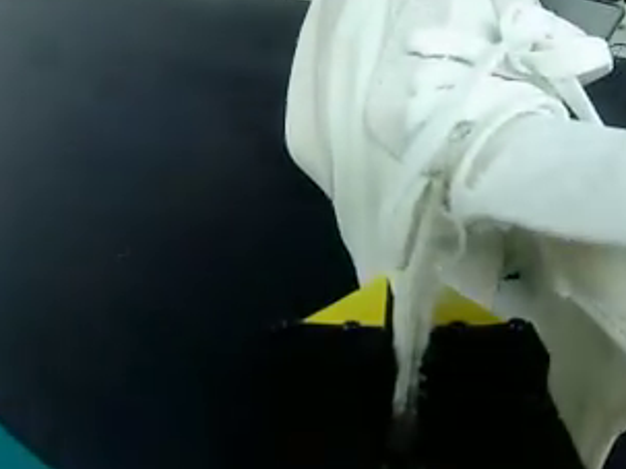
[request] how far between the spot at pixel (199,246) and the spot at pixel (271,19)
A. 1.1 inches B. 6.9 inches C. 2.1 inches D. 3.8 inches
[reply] B
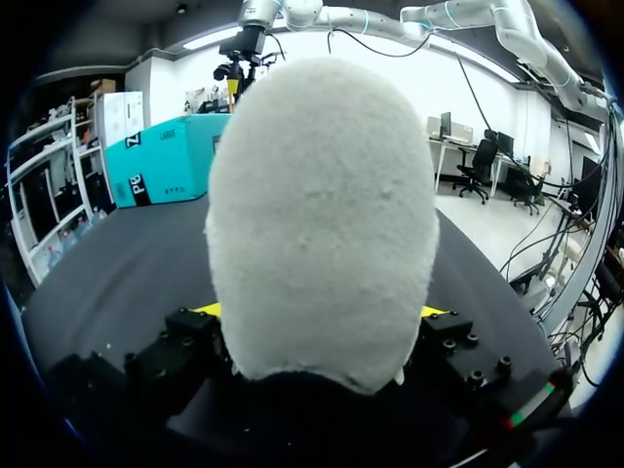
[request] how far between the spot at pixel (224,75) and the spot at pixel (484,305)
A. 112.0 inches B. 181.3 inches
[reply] A
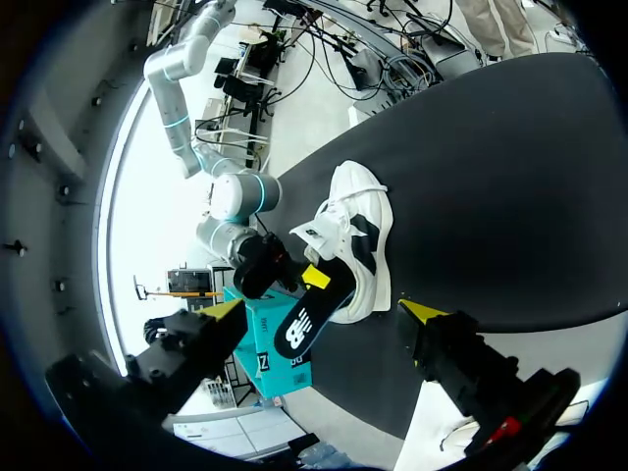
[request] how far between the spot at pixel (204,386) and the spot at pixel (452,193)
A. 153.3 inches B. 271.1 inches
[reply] A
